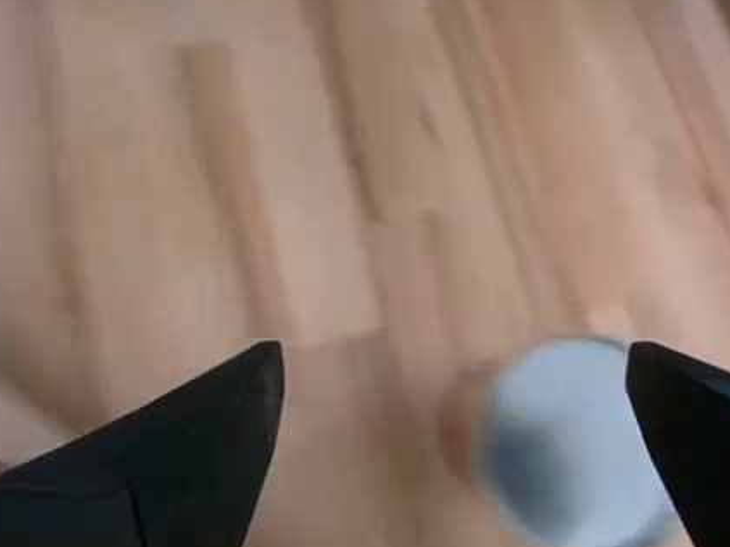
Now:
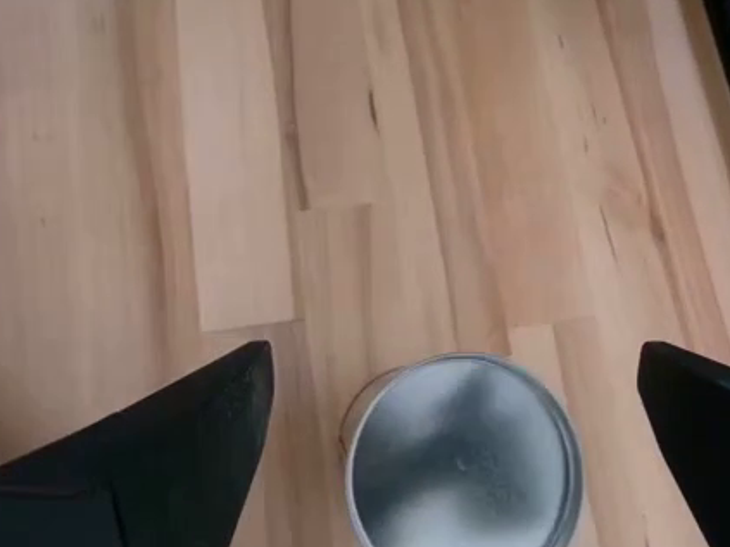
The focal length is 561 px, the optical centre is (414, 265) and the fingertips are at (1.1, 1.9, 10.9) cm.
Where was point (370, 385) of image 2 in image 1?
[460, 381]
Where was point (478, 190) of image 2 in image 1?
[537, 186]
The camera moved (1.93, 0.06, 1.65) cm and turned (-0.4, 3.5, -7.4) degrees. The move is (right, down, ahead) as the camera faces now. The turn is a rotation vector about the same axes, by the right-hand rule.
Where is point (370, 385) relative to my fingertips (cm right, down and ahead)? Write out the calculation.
Same point in image 1: (460, 381)
Lens distortion: small
Without the rotation = (460, 381) rotated by (0.4, -3.5, 7.4) degrees = (411, 379)
Parallax in x = 411 - 370 = 41 px
Pixels from centre = 411 - 414 = -3 px
Depth = (focal length · move right - pixels from centre · move ahead) / parallax = (561 · 1.93 - (-3) · 1.65) / 41 = (1082.73 - (-4.95)) / 41 = 1087.68 / 41 = 26.5 cm
Right of the camera = (x - centre x) · depth / focal length = (370 - 414) · 26.5 / 561 = -2.1 cm
Down from the camera = (y - centre y) · depth / focal length = (385 - 265) · 26.5 / 561 = 5.7 cm
Offset = (right, down, depth) - fingertips = (-2.1, 5.7, 26.5) - (1.1, 1.9, 10.9) = (-3.2, 3.8, 15.6) cm
Between the fingers? no
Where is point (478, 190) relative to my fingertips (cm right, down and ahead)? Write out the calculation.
Same point in image 1: (537, 186)
Lens distortion: small
Without the rotation = (537, 186) rotated by (0.4, -3.5, 7.4) degrees = (511, 197)
Parallax in x = 511 - 478 = 33 px
Pixels from centre = 511 - 414 = 97 px
Depth = (focal length · move right - pixels from centre · move ahead) / parallax = (561 · 1.93 - 97 · 1.65) / 33 = (1082.73 - 160.05) / 33 = 922.68 / 33 = 28.0 cm
Right of the camera = (x - centre x) · depth / focal length = (478 - 414) · 28.0 / 561 = 3.2 cm
Down from the camera = (y - centre y) · depth / focal length = (190 - 265) · 28.0 / 561 = -3.7 cm
Offset = (right, down, depth) - fingertips = (3.2, -3.7, 28.0) - (1.1, 1.9, 10.9) = (2.1, -5.6, 17.1) cm
Between the fingers? no
